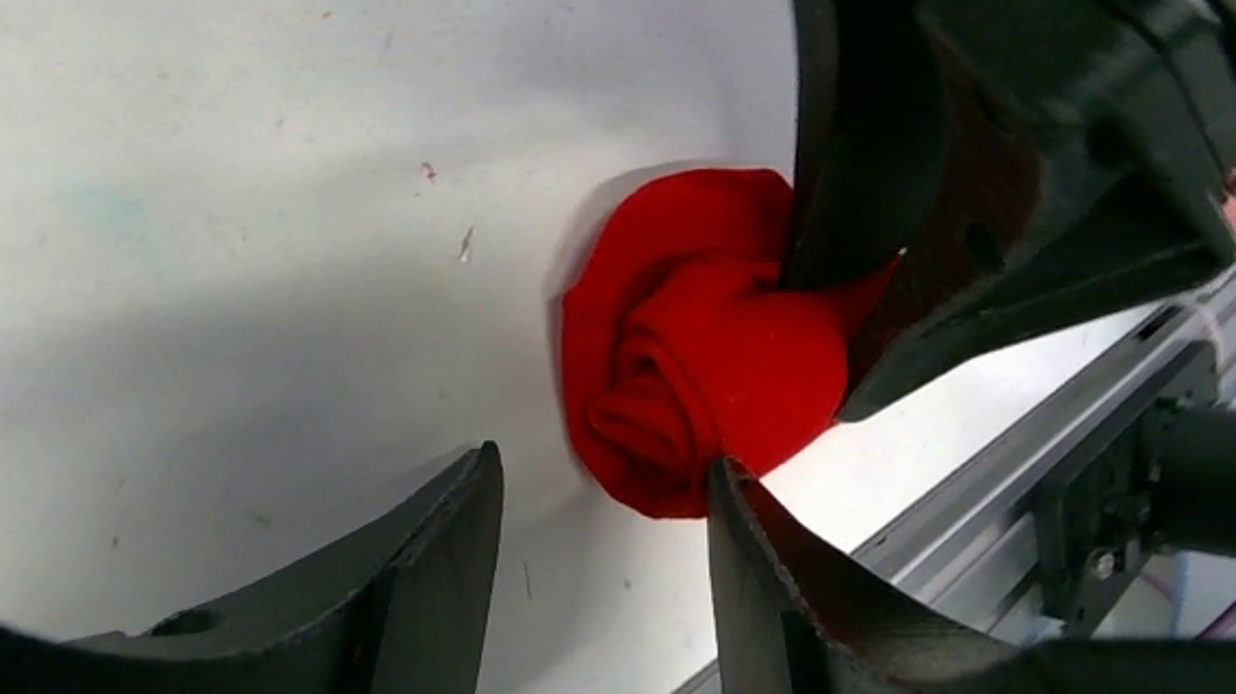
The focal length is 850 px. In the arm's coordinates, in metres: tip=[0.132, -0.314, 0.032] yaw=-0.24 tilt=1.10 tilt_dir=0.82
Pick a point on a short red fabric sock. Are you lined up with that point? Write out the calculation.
Short red fabric sock: pixel (694, 365)
Where the gripper would land if lowered straight down: (526, 462)
Gap right in the picture ≈ 0.014 m
Gap up in the picture ≈ 0.019 m
Picture right, in the arm's axes = (cos(yaw), sin(yaw)) = (cos(-0.24), sin(-0.24)) = (0.971, -0.238)
Picture up, in the arm's axes = (-sin(yaw), cos(yaw)) = (0.238, 0.971)
Move = gap right · picture right + gap up · picture up = 0.014 · (0.971, -0.238) + 0.019 · (0.238, 0.971) = (0.018, 0.015) m
Goal = tip + move = (0.132, -0.314) + (0.018, 0.015) = (0.150, -0.299) m
Length of the move = √(0.018² + 0.015²) = 0.023 m
Lined up (within 0.02 m)? 0.023 ≥ 0.02, so no
